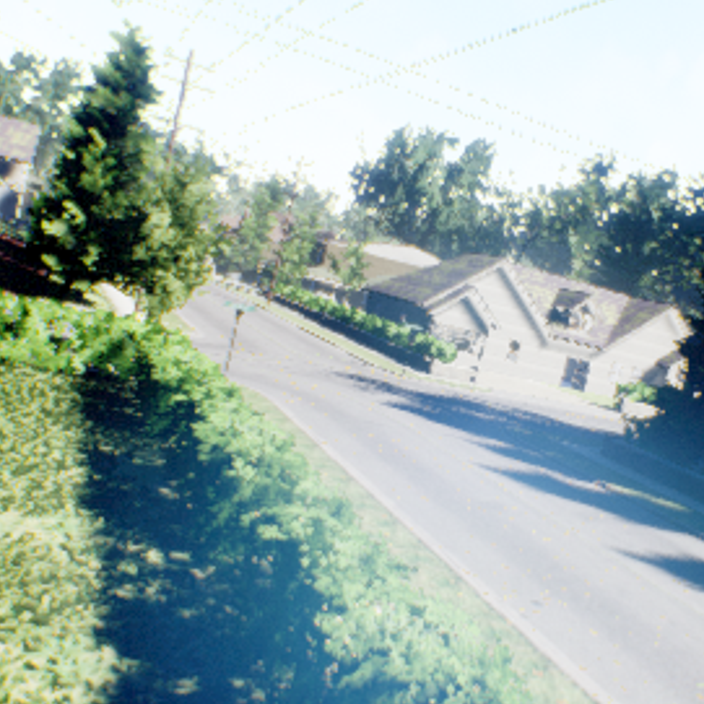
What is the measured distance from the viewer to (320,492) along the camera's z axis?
10.5m

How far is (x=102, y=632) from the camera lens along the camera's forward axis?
9274mm

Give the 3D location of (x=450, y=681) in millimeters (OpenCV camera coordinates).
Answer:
(775, 2507, 6177)

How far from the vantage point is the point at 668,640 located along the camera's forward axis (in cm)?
1231

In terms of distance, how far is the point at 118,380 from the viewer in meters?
23.7

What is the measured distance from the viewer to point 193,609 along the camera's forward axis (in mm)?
10358

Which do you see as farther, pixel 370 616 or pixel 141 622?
pixel 141 622

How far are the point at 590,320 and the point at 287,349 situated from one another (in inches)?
1080

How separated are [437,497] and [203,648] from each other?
9613 millimetres

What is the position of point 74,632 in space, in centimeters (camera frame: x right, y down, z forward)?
(-281, 295, 914)

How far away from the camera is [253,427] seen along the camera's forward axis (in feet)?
41.2

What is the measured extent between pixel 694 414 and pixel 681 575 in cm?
1148

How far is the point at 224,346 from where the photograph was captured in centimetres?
3648

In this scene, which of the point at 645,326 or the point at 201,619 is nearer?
the point at 201,619

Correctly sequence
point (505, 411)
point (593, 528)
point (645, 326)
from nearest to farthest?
point (593, 528) → point (505, 411) → point (645, 326)

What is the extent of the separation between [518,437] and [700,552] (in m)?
10.9

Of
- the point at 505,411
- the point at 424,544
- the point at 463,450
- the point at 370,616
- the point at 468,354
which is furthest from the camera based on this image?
the point at 468,354

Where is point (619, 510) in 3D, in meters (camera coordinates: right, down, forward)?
(7.14, 4.23, 21.05)

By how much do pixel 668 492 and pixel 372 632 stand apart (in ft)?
68.8

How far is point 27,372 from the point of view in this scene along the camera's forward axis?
2210cm

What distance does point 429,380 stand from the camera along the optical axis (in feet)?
135

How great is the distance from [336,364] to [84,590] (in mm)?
29180

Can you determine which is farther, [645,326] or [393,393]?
[645,326]
